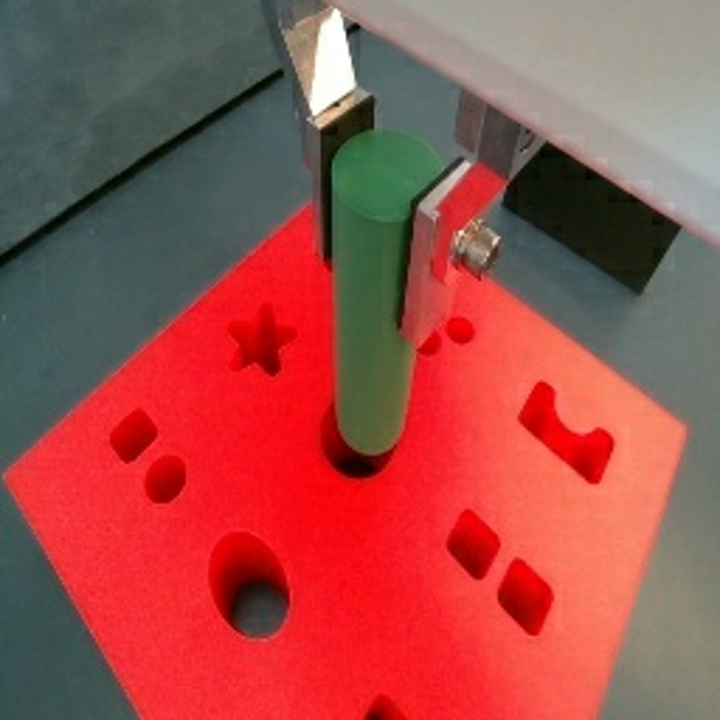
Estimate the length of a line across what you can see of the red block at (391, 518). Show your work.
Actual span ≈ 25.1 cm
Opposite edges: (74, 413), (631, 599)
Span in the image = √((631 − 74)² + (599 − 413)²) = 587 px
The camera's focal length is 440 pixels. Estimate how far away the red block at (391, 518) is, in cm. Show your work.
Distance = focal length × actual span / span in the image = 440 × 25.1 / 587 = 18.8 cm
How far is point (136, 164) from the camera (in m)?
0.373
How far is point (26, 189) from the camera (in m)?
0.318
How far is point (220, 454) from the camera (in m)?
0.199
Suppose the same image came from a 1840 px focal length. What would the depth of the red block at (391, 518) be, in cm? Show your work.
Distance = focal length × actual span / span in the image = 1840 × 25.1 / 587 = 78.7 cm
